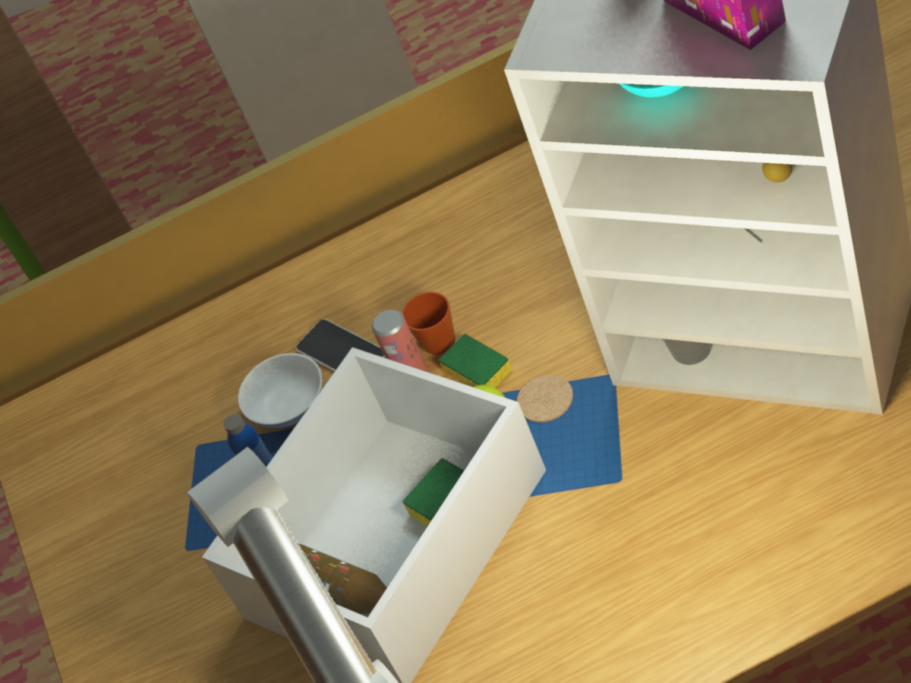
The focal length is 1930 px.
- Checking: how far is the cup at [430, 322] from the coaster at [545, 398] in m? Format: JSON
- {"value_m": 0.26}
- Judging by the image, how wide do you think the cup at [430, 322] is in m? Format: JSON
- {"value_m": 0.07}
